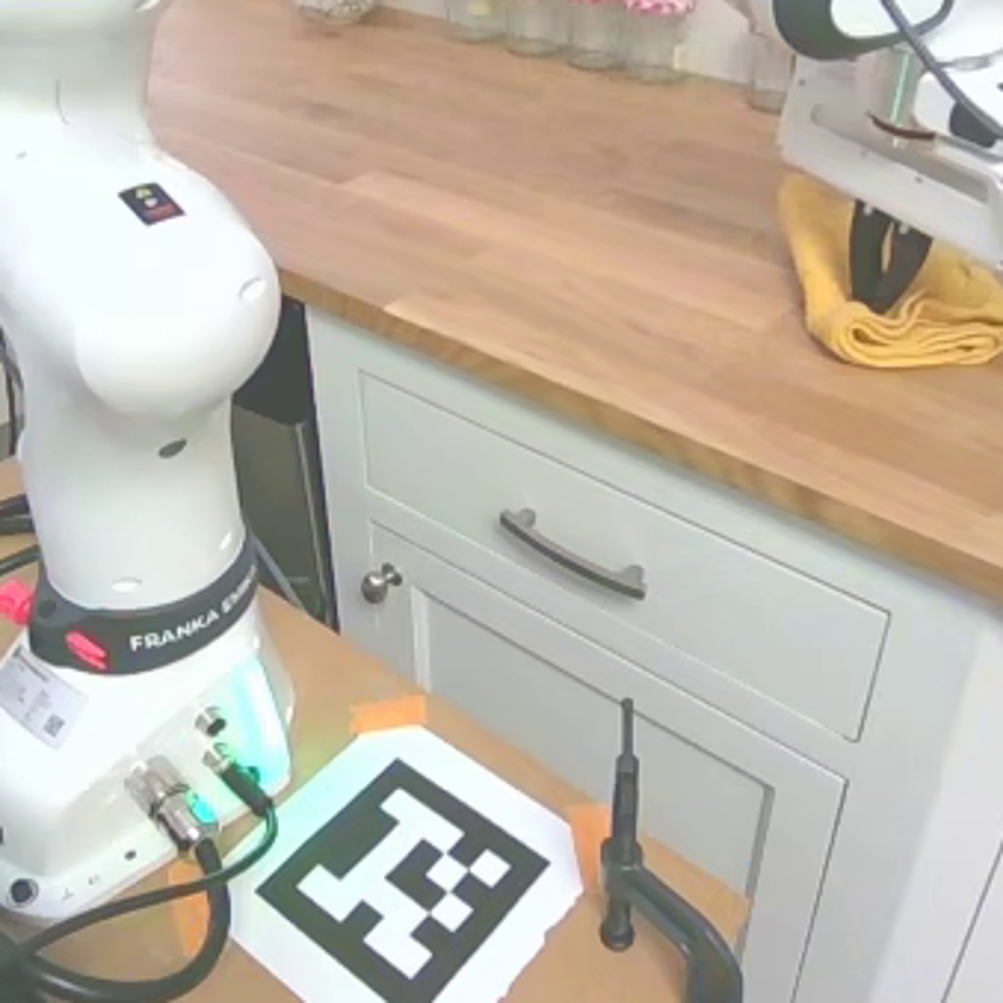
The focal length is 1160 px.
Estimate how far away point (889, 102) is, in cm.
70.2
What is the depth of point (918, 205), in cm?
74.5
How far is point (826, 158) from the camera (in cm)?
79.5
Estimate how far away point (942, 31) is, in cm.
66.3
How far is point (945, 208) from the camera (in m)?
0.728
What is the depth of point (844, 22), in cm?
62.2
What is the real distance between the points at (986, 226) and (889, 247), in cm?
8.6
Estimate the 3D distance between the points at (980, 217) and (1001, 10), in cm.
12.2
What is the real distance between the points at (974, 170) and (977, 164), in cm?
1.0
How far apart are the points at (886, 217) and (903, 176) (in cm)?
4.4
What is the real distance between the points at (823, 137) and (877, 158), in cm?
4.5
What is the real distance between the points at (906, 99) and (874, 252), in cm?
13.6
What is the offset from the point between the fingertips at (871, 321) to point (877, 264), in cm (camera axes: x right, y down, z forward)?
-0.7, -3.8, -3.3
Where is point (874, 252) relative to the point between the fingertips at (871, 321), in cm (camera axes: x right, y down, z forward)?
-1.2, -4.6, -4.1
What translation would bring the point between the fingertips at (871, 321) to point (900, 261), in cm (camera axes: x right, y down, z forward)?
0.0, -3.8, -5.8
